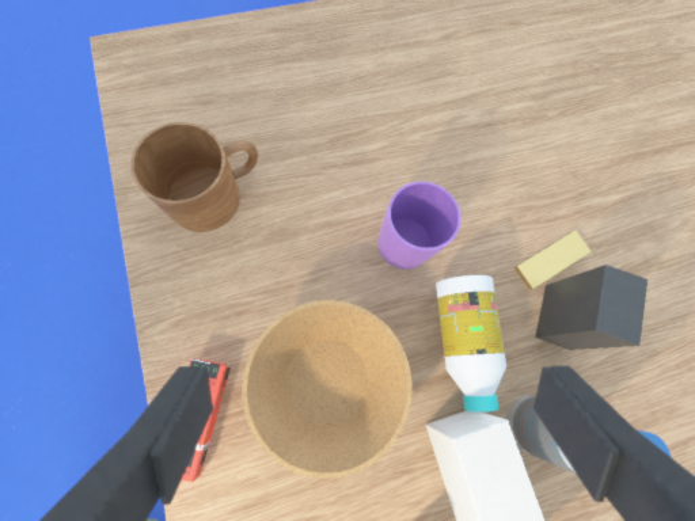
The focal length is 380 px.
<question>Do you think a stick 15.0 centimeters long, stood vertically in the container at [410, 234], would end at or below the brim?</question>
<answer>No.</answer>
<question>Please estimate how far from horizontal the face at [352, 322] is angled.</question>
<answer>Approx. 62°.</answer>
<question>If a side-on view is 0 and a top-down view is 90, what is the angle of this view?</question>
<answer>Approx. 74°.</answer>
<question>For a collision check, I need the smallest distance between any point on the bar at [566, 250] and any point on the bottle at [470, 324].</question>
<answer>Approx. 5.0 centimeters.</answer>
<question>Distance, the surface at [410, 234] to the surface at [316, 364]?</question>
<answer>Approx. 17.0 centimeters.</answer>
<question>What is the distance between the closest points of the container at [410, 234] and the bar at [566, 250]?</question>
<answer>Approx. 9.6 centimeters.</answer>
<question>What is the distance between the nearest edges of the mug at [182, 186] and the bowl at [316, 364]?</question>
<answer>Approx. 12.4 centimeters.</answer>
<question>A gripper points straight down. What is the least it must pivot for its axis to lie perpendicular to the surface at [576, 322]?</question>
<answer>Approx. 90°.</answer>
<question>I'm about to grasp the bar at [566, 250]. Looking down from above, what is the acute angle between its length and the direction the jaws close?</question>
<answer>Approx. 31°.</answer>
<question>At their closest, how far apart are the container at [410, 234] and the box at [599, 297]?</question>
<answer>Approx. 12.9 centimeters.</answer>
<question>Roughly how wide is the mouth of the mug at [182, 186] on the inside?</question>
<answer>Approx. 7.6 centimeters.</answer>
